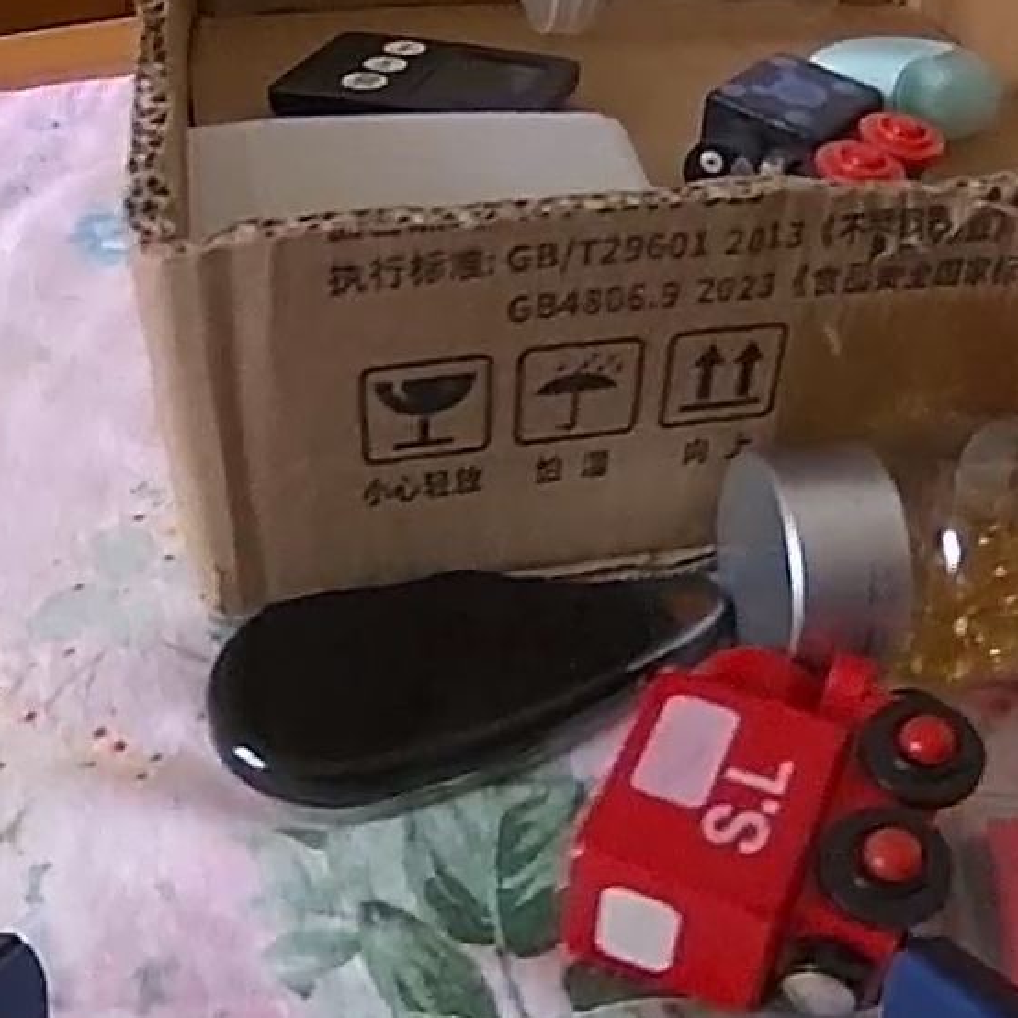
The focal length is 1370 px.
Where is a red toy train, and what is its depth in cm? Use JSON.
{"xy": [761, 849], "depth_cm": 17.4}
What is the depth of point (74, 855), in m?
0.201
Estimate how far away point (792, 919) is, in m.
0.172
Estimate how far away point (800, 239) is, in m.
0.196
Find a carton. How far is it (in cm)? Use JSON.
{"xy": [384, 392], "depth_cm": 20.1}
